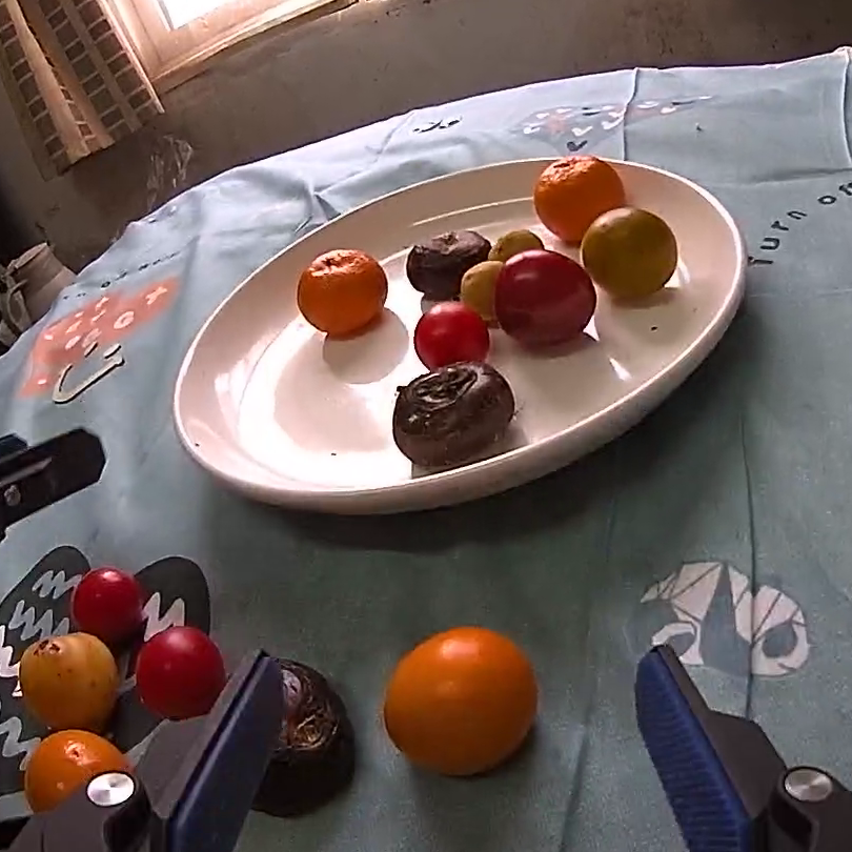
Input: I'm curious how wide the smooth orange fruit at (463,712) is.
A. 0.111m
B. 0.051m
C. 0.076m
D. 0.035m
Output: D
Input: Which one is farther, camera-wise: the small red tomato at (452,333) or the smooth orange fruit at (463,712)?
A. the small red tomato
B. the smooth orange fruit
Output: A
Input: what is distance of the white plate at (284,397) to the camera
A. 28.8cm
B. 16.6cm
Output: A
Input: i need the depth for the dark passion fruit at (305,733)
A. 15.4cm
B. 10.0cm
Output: A
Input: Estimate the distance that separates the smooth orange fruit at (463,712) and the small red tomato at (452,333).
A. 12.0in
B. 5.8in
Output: B
